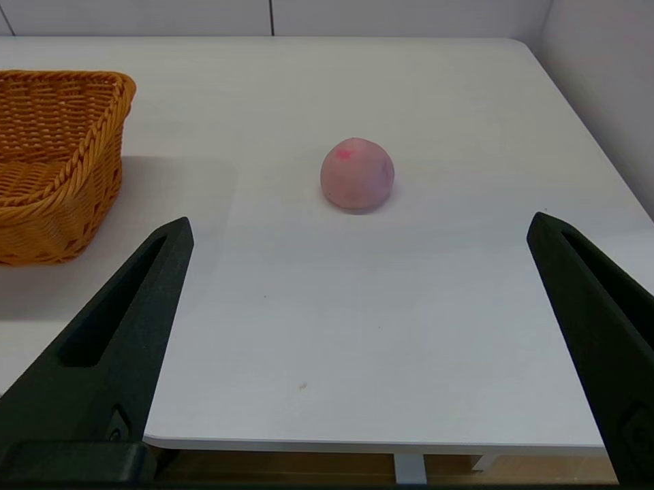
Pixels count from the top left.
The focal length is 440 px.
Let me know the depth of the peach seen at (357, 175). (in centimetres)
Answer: 35.1 cm
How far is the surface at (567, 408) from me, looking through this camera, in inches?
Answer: 9.8 in
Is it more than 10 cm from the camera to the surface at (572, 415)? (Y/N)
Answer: Y
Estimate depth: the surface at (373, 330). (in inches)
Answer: 11.2 in
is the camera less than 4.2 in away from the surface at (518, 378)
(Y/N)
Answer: N
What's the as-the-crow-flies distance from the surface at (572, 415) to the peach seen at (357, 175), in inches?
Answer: 8.5 in
